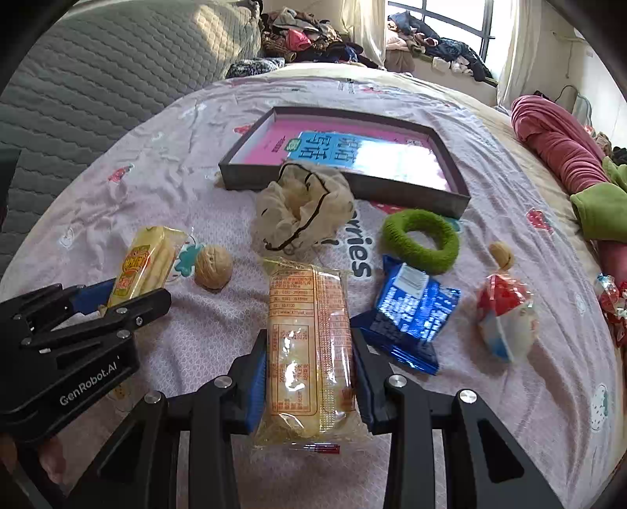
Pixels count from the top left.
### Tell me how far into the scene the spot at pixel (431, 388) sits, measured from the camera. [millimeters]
133

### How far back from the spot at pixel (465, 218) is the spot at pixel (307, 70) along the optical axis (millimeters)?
645

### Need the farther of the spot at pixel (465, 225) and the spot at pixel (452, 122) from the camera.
spot at pixel (452, 122)

